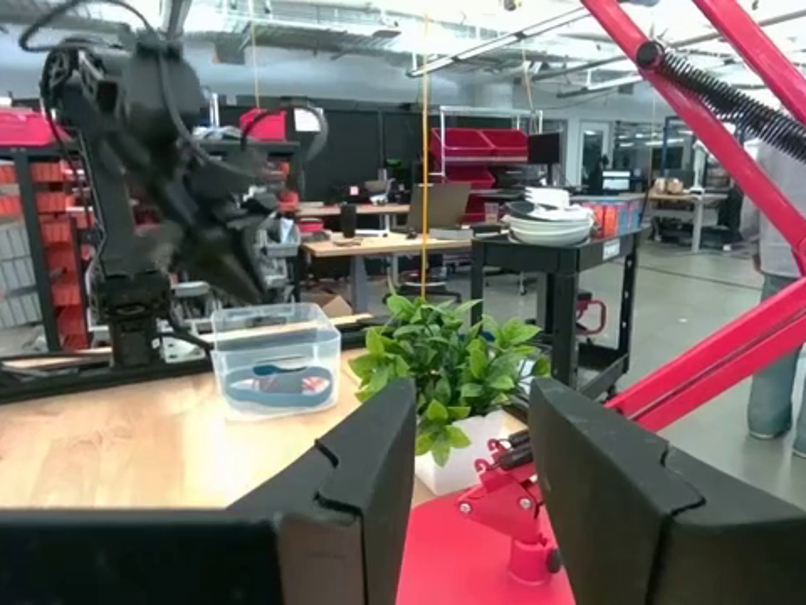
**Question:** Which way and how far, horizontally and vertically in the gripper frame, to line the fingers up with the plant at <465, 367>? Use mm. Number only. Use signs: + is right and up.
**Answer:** (23, -126)

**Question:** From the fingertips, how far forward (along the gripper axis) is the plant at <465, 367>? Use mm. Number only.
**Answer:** 260

